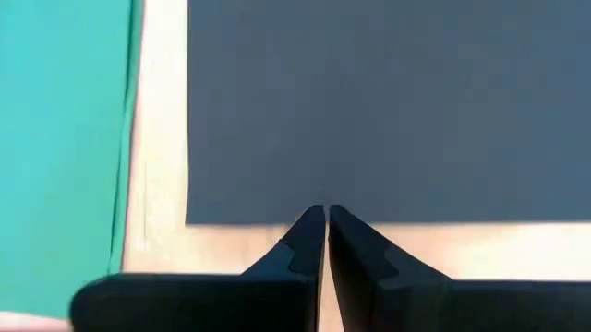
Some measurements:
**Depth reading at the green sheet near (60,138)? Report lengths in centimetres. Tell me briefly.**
Roughly 15.3 cm from the viewpoint.

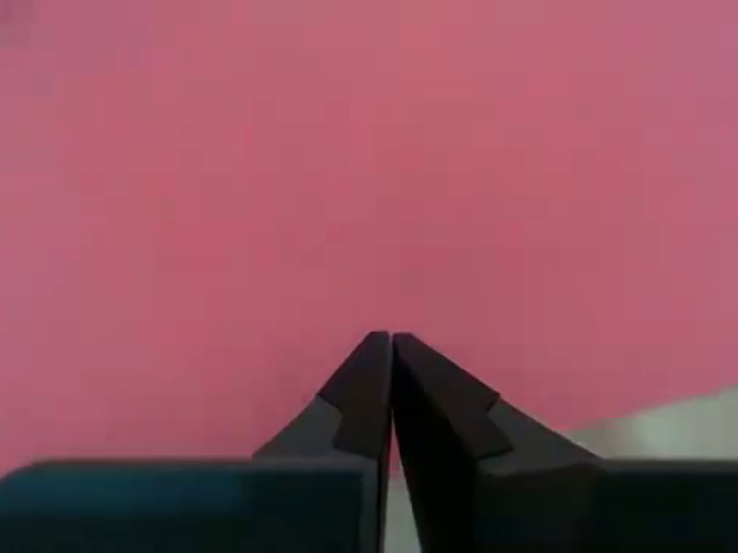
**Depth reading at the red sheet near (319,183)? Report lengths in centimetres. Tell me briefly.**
Roughly 13.5 cm from the viewpoint.

